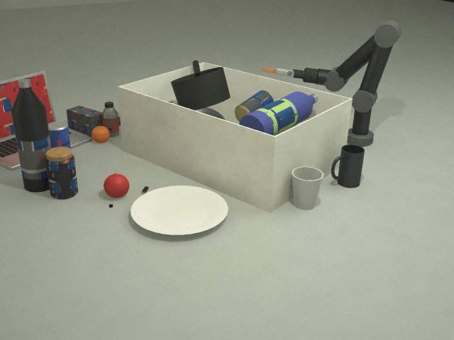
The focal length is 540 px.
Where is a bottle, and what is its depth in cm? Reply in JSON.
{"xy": [31, 137], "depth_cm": 143.7}
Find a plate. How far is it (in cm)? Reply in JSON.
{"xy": [179, 210], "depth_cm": 142.8}
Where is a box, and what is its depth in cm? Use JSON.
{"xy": [84, 120], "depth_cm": 185.8}
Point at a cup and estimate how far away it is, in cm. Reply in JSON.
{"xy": [306, 188], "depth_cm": 140.7}
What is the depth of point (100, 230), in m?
1.339
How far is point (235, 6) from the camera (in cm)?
431.0
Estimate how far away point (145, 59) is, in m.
2.815
